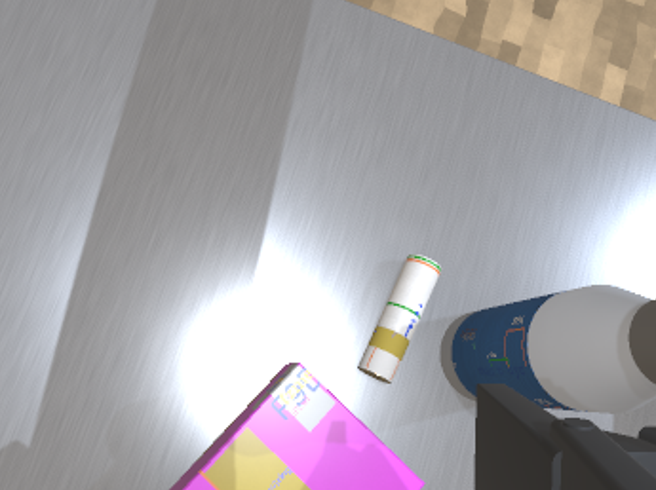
To aim the TCP right at the point at (x=289, y=221), is that up or down in the image? Format: JSON Answer: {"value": "up"}
Shift the hand to face the bottle: how much over and up or down (centimeters)? Format: JSON Use signs: + is left and up. Answer: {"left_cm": -11.8, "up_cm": 0.1}
How far should you strafe to line up with the battery (centimeters)? Format: JSON Count left as positive. Answer: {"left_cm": -7.0}
